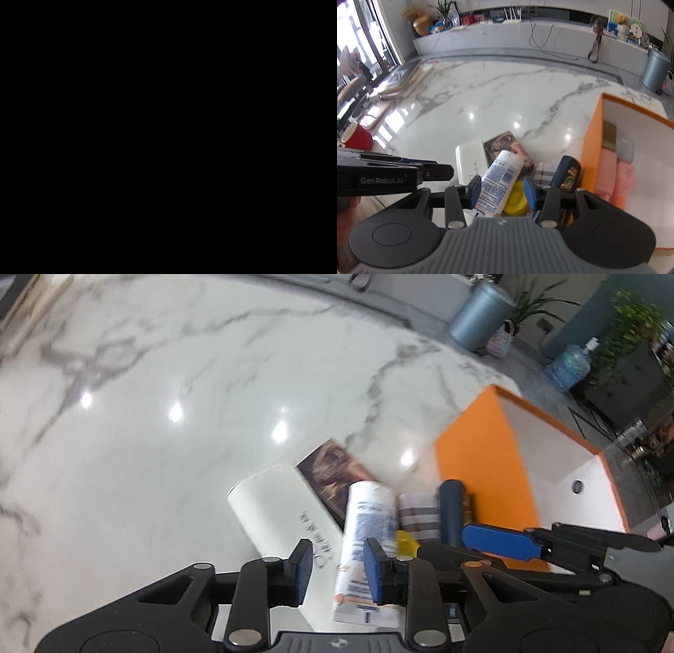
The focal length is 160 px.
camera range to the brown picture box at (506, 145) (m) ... 0.29
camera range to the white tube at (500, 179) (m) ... 0.22
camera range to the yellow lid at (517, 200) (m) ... 0.22
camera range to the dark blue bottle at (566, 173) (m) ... 0.21
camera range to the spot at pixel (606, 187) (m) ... 0.19
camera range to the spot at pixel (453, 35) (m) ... 1.63
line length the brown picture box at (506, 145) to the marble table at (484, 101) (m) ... 0.17
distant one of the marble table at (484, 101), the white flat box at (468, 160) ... marble table
